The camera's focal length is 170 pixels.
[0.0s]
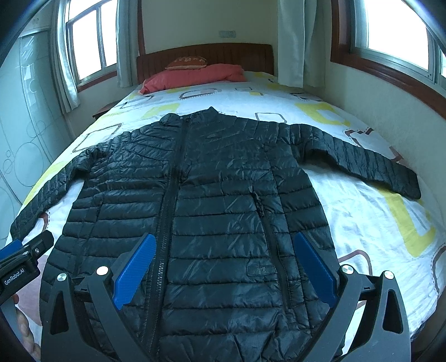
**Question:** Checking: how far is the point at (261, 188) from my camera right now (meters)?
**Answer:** about 0.291 m

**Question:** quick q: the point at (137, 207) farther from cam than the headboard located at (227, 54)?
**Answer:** no

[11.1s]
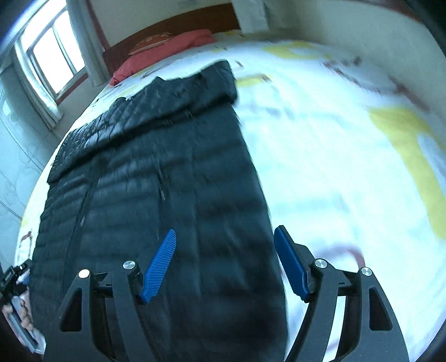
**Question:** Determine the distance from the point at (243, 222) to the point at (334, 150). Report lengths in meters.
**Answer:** about 0.146 m

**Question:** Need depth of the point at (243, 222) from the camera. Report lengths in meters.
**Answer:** about 0.148 m

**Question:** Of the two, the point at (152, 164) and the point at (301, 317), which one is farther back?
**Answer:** the point at (152, 164)

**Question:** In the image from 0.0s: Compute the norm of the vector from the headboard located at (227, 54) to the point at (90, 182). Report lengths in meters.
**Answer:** about 1.726 m

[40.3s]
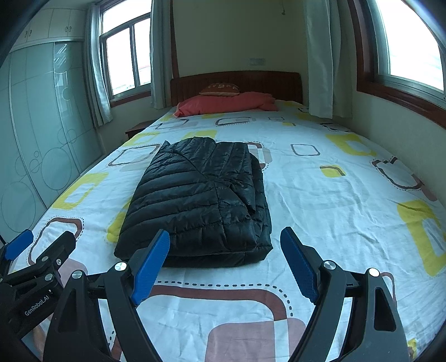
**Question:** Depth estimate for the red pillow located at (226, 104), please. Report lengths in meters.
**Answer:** about 1.284 m

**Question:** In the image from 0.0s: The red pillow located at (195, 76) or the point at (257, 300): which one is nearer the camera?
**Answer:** the point at (257, 300)

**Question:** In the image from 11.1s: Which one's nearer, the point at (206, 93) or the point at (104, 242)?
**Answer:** the point at (104, 242)

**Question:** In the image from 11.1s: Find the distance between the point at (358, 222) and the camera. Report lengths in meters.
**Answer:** about 0.126 m

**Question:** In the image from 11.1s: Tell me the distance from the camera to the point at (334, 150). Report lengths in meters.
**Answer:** about 0.179 m

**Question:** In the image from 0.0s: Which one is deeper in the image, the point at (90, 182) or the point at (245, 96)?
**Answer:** the point at (245, 96)

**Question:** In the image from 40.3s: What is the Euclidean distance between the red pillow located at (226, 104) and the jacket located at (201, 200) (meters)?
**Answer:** about 1.241 m

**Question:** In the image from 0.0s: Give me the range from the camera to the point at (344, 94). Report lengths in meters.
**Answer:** about 0.649 m

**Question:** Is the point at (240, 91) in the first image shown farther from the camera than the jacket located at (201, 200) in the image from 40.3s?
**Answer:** yes

